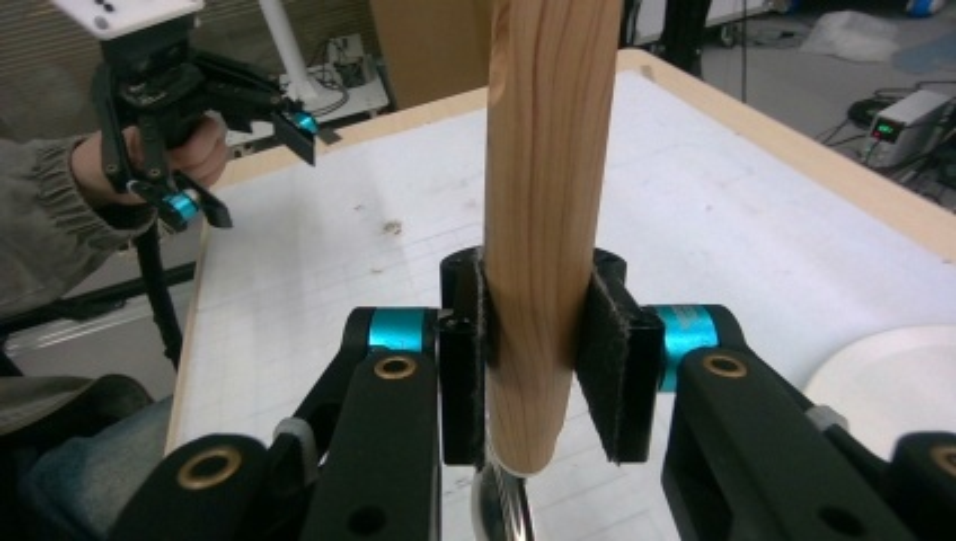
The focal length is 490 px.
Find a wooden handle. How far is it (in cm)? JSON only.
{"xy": [553, 34], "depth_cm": 7.0}
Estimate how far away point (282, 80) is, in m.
2.392
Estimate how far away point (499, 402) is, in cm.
10.6
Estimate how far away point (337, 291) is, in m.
0.380
